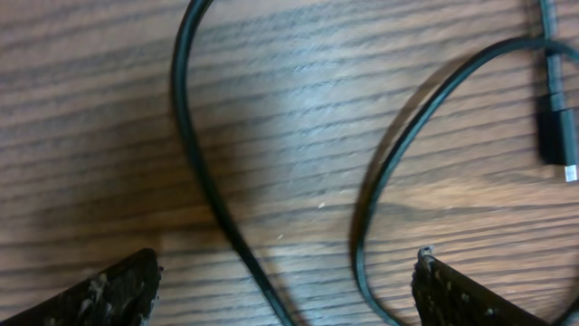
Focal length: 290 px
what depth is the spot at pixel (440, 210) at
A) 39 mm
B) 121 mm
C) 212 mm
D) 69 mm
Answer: B) 121 mm
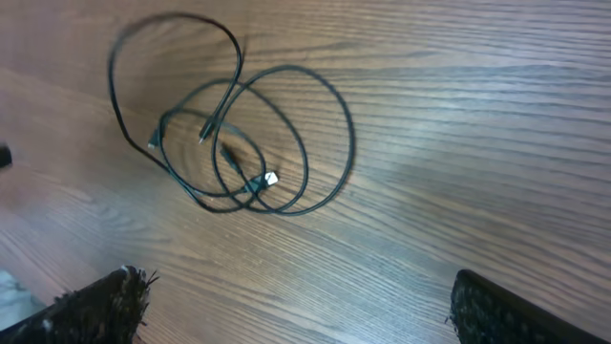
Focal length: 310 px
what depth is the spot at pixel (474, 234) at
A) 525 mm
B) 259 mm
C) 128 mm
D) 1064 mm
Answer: B) 259 mm
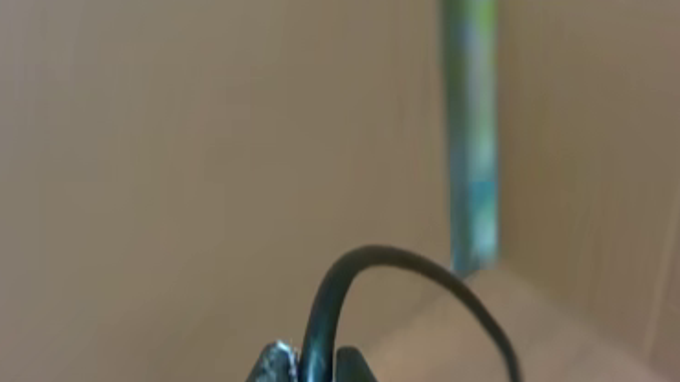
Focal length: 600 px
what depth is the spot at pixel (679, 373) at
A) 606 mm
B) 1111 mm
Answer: A) 606 mm
